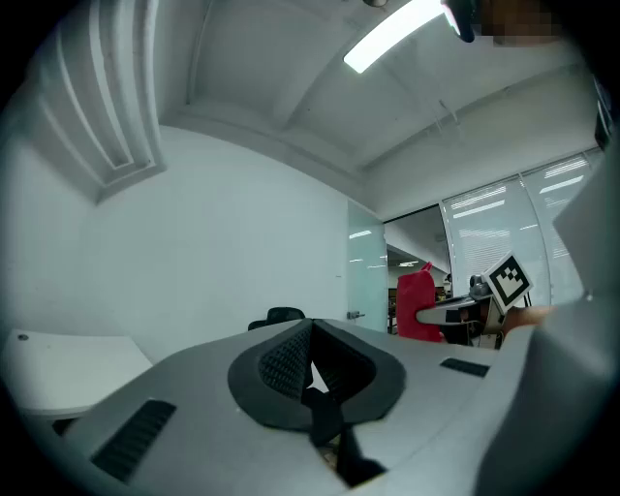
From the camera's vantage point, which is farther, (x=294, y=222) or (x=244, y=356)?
(x=294, y=222)

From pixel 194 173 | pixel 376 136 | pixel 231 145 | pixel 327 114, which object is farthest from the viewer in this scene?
pixel 376 136

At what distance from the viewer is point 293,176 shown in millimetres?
1494

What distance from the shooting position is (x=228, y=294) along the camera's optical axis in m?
0.94

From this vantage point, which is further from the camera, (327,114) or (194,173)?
(327,114)

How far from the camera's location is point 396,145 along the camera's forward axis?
78.92 inches

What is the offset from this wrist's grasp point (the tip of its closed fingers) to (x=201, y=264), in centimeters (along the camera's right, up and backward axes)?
(-78.0, -7.2, -77.3)

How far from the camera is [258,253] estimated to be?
1136mm

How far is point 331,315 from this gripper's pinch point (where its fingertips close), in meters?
1.45

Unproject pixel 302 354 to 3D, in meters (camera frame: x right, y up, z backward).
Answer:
(-0.006, -0.074, -0.088)

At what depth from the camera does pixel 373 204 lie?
7.740 feet

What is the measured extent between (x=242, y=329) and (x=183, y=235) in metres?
0.81

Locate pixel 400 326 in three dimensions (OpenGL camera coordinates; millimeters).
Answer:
(161, -143, -219)

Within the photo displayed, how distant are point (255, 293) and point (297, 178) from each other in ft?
4.06

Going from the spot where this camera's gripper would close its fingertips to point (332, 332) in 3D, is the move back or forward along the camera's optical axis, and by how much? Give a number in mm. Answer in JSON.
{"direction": "back", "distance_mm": 25}

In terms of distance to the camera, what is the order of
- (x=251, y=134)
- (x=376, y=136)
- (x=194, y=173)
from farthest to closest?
(x=376, y=136) → (x=251, y=134) → (x=194, y=173)

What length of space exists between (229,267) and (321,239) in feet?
3.00

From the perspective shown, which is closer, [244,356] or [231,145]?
[244,356]

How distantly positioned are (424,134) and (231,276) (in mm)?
3290

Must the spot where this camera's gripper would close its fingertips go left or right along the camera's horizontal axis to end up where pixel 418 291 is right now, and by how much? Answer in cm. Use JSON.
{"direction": "right", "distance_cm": 17.2}

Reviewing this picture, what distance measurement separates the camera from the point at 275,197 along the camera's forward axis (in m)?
1.32

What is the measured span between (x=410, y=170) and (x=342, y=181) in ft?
3.69

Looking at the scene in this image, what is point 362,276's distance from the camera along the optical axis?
1.71 meters

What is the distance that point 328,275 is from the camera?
148.0 cm

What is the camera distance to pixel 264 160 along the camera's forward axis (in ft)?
4.40

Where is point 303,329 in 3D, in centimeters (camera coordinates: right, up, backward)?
(-0.5, -5.7, -9.3)

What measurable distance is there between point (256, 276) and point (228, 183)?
0.82 m
